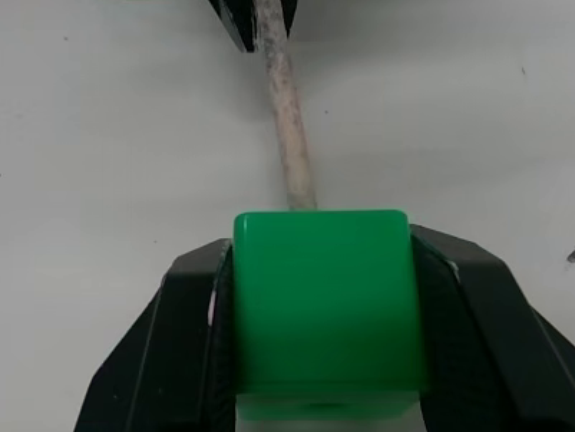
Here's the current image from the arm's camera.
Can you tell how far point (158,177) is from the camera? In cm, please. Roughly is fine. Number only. 12
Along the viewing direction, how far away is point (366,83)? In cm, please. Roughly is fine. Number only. 13
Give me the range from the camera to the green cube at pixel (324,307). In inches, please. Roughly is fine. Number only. 3
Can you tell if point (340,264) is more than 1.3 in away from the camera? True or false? true
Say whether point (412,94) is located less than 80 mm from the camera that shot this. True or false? false
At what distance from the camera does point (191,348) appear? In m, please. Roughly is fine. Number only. 0.07
